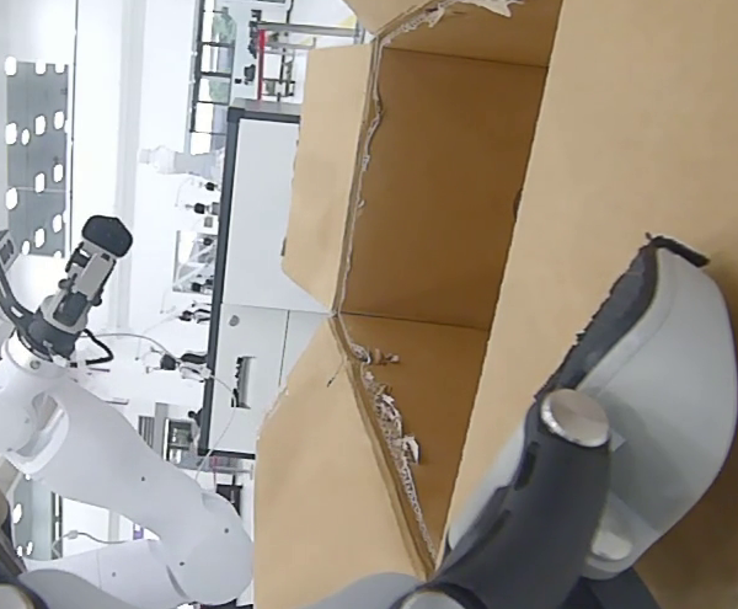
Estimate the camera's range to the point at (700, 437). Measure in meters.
It's about 0.092 metres away.

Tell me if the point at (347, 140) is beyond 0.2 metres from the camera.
Yes.

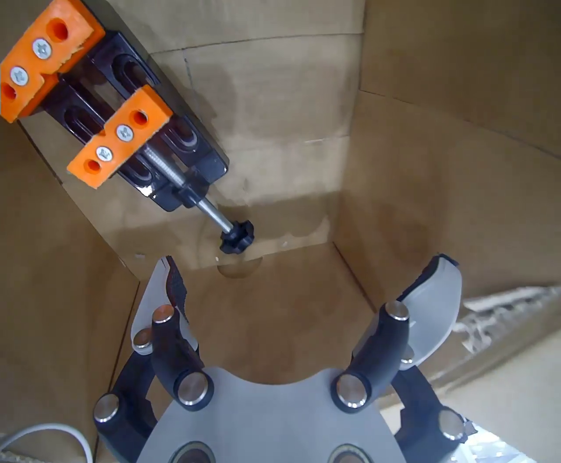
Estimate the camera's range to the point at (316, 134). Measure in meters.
It's about 0.167 metres away.

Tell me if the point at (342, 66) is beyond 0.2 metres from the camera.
No.

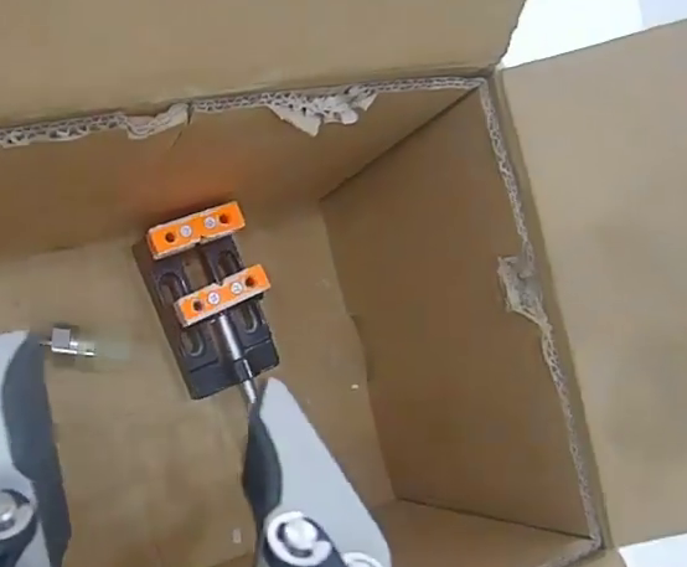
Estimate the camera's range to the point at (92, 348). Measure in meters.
It's about 0.332 metres away.

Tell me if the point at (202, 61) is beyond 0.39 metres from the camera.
No.

